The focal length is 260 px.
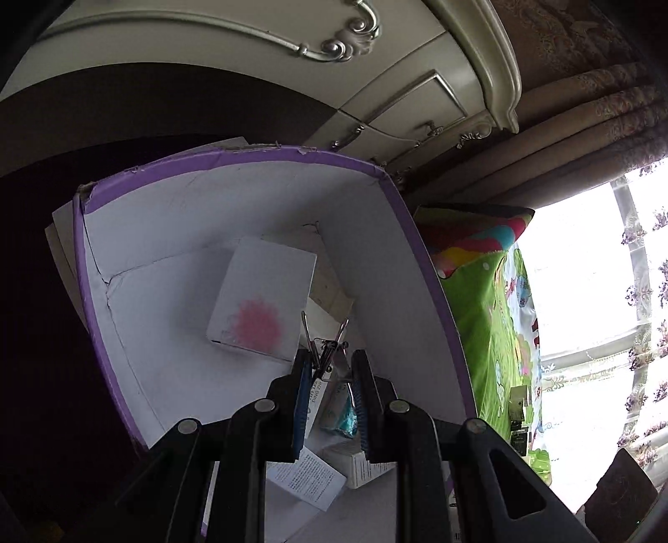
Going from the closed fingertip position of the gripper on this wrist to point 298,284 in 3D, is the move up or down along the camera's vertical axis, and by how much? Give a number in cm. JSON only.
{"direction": "up", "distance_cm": 3.8}

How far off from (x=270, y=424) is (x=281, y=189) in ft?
0.546

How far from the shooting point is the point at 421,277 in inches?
9.23

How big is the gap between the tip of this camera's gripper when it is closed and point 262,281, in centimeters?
9.1

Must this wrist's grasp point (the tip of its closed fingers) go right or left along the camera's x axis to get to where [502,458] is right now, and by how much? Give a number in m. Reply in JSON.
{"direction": "right", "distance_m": 0.050}

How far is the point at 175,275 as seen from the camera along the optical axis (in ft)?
0.599

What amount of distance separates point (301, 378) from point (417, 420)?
4.6 centimetres

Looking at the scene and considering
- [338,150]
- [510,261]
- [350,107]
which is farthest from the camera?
[510,261]

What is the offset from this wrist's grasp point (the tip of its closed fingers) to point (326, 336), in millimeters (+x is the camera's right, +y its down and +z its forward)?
(-3, 10, 109)

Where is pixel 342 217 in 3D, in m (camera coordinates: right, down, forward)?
(0.015, -0.076, 0.270)

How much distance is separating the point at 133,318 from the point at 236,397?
10.4 centimetres

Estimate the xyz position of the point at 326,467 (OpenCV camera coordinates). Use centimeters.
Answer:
(-0.3, 15.5, 18.4)

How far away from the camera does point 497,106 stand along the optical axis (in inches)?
10.27

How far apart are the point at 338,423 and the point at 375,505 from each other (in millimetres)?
106

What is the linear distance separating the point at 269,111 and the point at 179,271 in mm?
173

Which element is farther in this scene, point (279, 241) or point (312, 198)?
point (279, 241)

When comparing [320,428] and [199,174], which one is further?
[320,428]

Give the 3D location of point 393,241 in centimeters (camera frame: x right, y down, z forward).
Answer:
(6.2, -4.5, 24.1)

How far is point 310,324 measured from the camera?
230 millimetres

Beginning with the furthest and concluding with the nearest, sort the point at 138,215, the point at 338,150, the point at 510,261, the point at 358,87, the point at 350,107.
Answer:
the point at 510,261, the point at 338,150, the point at 350,107, the point at 358,87, the point at 138,215

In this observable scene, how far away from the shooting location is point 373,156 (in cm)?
35.3

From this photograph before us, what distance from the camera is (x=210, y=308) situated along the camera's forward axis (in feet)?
0.643

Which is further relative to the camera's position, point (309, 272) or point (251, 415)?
point (309, 272)

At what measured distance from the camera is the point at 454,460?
0.062m

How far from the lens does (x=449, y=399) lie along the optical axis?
0.809ft

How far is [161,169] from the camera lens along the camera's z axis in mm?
88

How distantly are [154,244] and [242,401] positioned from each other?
140mm
